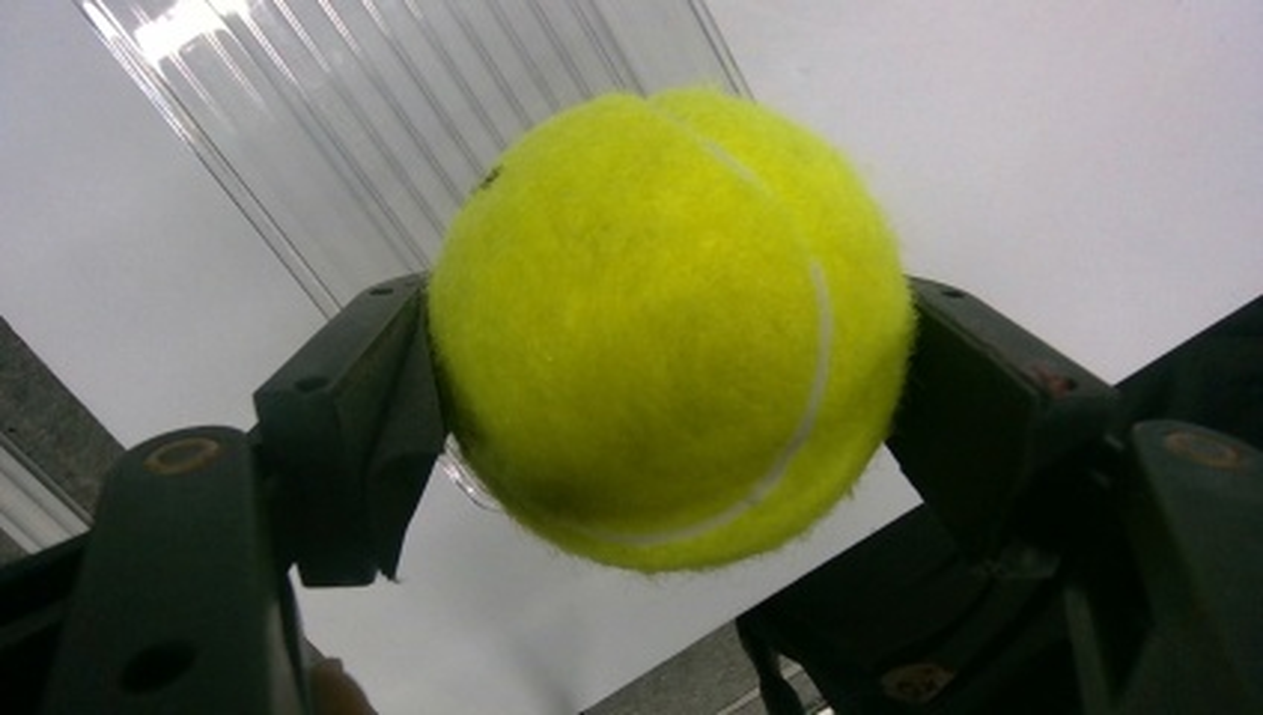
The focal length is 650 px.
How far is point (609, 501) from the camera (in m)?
0.067
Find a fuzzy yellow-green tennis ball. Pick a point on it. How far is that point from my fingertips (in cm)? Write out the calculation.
Where the fingertips would meet: pixel (660, 329), depth ≈ 10.8 cm
Fuzzy yellow-green tennis ball: pixel (671, 299), depth ≈ 5.9 cm
Ahead = object depth − fingertip depth = 5.9 − 10.8 = -4.9 cm
Right of the fingertips ≈ -0.1 cm
Down from the fingertips ≈ -0.1 cm
Distance = √(ahead² + right² + down²) = √((-4.9)² + (-0.1)² + (-0.1)²) = 4.9 cm
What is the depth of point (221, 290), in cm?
19.7
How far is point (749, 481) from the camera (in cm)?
6.6
